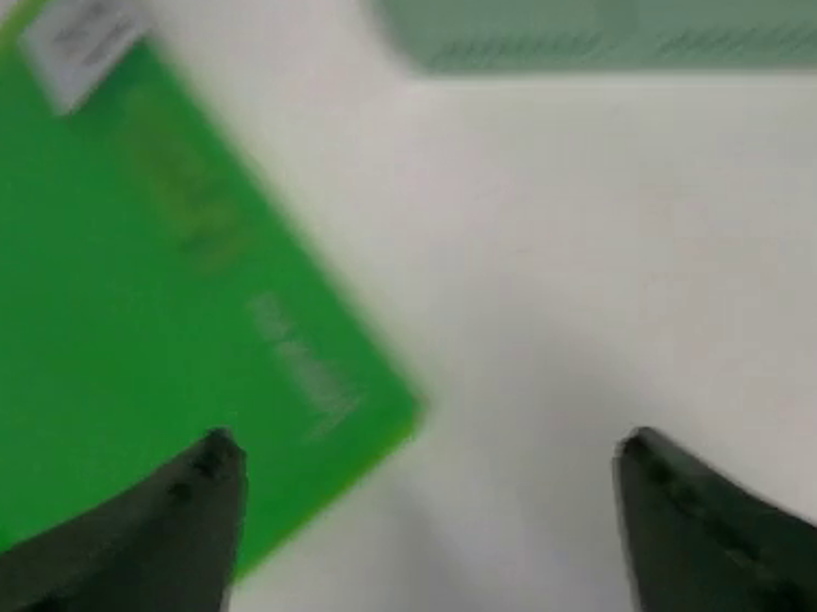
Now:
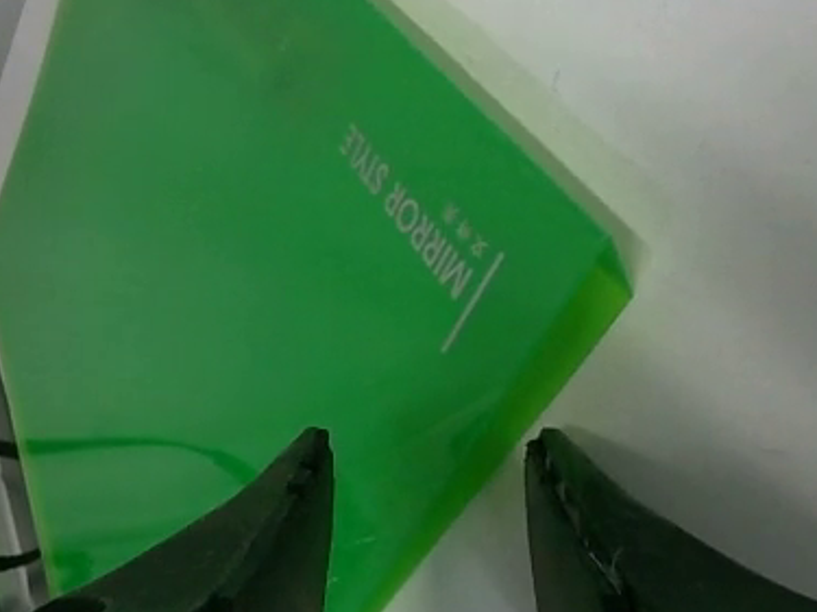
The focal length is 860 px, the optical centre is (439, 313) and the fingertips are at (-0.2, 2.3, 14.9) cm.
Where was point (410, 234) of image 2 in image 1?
[294, 370]
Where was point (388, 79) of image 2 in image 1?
[293, 276]
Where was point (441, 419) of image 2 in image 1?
[273, 491]
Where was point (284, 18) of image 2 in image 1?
[208, 202]
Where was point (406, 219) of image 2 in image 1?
[293, 360]
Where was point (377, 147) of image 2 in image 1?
[283, 312]
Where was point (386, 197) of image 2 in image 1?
[279, 344]
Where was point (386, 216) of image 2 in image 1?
[275, 356]
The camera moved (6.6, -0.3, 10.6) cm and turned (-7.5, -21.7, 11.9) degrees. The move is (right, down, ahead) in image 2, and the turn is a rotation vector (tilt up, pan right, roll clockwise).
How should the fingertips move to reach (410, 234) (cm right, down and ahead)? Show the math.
In image 1: (294, 370)
Lens distortion: small
Without the rotation = (294, 370) rotated by (7.5, 21.7, -11.9) degrees = (625, 251)
Disparity in x = 625 - 410 = 215 px
Pixels from centre = 625 - 439 = 186 px
Depth = (focal length * move right - pixels from centre * move ahead) / disparity = (860 * 6.6 - 186 * 10.6) / 215 = (5676 - 1971.6) / 215 = 3704.4 / 215 = 17.2 cm
Right of the camera = (x - centre x) * depth / focal length = (410 - 439) * 17.2 / 860 = -0.6 cm
Down from the camera = (y - centre y) * depth / focal length = (234 - 313) * 17.2 / 860 = -1.6 cm
From the fingertips = (right, down, depth) - fingertips = (-0.6, -1.6, 17.2) - (-0.2, 2.3, 14.9) = (-0.4, -3.9, 2.3) cm
Would closing now pinch that exact spot? no
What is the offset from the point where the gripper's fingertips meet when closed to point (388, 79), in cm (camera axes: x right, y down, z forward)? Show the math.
In image 1: (293, 276)
Lens distortion: small
Without the rotation = (293, 276) rotated by (7.5, 21.7, -11.9) degrees = (604, 158)
Disparity in x = 604 - 388 = 216 px
Pixels from centre = 604 - 439 = 165 px
Depth = (focal length * move right - pixels from centre * move ahead) / disparity = (860 * 6.6 - 165 * 10.6) / 216 = (5676 - 1749) / 216 = 3927 / 216 = 18.2 cm
Right of the camera = (x - centre x) * depth / focal length = (388 - 439) * 18.2 / 860 = -1.1 cm
Down from the camera = (y - centre y) * depth / focal length = (79 - 313) * 18.2 / 860 = -5.0 cm
From the fingertips = (right, down, depth) - fingertips = (-1.1, -5.0, 18.2) - (-0.2, 2.3, 14.9) = (-0.9, -7.3, 3.3) cm
Would closing now pinch that exact spot? no
